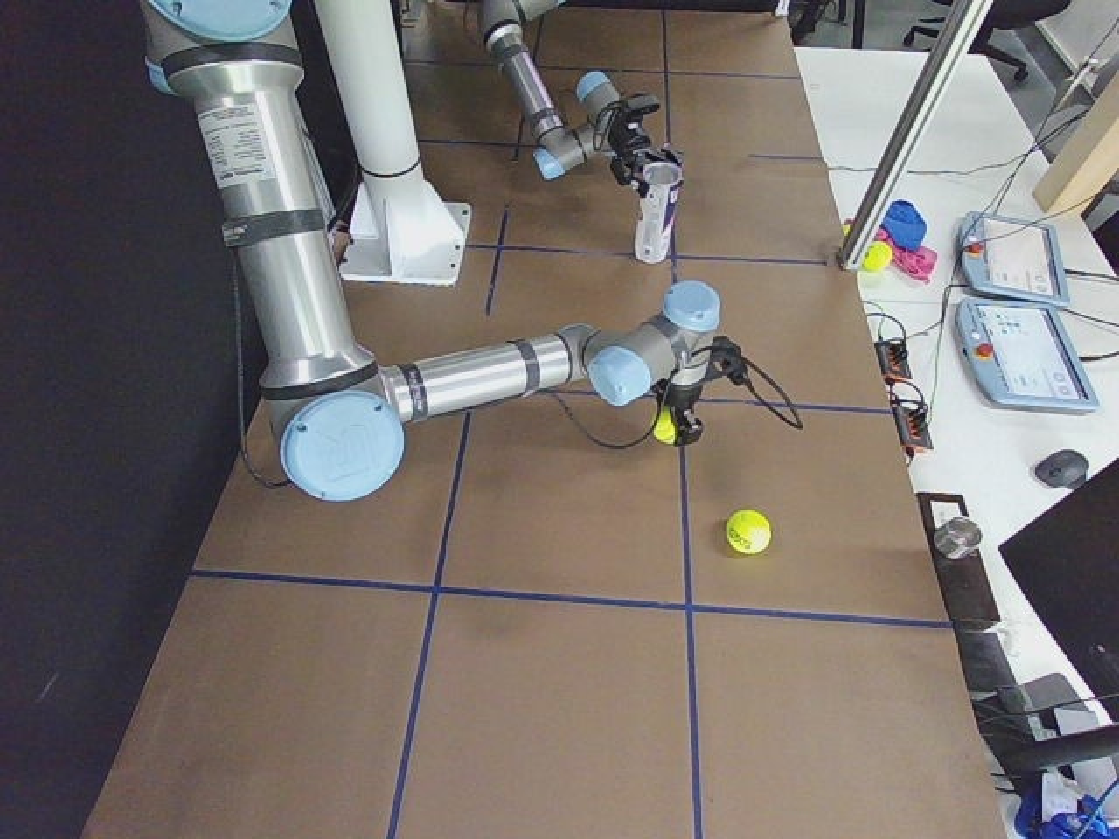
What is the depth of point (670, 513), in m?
1.10
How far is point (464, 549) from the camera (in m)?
1.06
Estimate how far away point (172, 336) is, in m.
1.07
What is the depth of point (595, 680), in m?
0.95
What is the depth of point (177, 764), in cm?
88.6
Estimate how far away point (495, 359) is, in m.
0.87
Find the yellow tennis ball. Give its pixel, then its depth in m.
(749, 530), 1.018 m
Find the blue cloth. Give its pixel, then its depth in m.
(903, 221), 1.681 m
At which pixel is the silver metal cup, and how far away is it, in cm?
(957, 537), 108.8 cm
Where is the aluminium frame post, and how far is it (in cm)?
(946, 65), 105.8 cm
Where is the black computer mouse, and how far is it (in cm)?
(1063, 467), 124.4 cm
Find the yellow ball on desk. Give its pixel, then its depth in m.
(878, 257), 1.550 m
